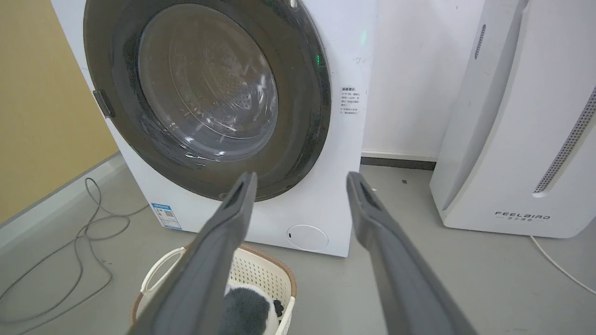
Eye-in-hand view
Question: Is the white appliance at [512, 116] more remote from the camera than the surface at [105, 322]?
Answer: No.

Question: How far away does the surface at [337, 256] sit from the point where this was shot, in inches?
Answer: Approx. 26.3 inches.

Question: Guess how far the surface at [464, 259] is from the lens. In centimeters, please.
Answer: Approx. 63.2 centimeters.

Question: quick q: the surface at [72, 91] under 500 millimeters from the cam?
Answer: No.

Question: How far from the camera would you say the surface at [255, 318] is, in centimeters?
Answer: Approx. 43.4 centimeters.

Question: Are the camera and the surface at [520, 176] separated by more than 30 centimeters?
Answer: Yes.

